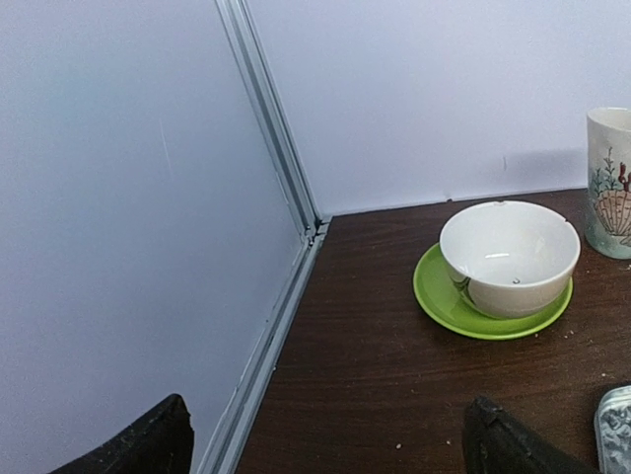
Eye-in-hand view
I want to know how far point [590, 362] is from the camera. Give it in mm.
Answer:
186
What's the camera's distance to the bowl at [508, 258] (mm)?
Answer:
277
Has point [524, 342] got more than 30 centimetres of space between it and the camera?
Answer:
no
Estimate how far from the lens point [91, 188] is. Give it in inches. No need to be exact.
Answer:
7
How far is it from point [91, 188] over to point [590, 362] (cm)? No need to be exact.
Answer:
39
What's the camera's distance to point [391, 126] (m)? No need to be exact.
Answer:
0.43
